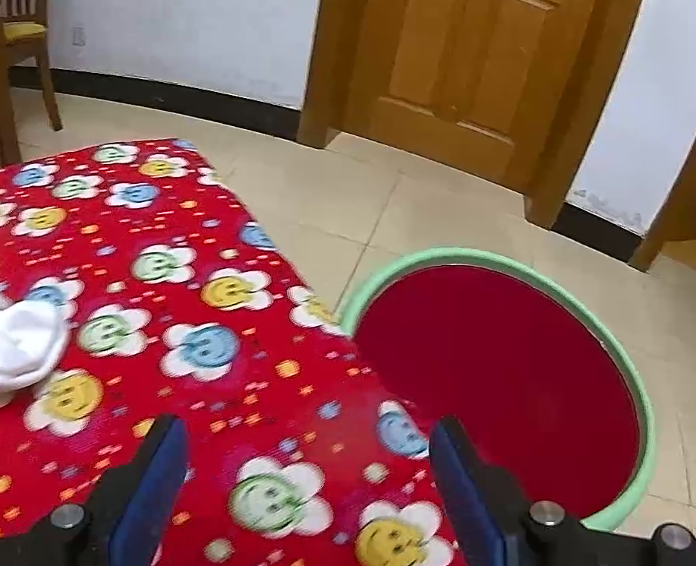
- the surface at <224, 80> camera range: 162.4cm
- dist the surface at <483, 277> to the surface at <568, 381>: 12.2cm
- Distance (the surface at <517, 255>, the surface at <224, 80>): 122.9cm
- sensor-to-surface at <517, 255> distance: 141.7cm
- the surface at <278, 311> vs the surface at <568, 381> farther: the surface at <568, 381>
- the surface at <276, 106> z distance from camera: 163.4cm
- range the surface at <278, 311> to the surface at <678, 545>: 22.1cm
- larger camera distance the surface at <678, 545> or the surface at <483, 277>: the surface at <483, 277>
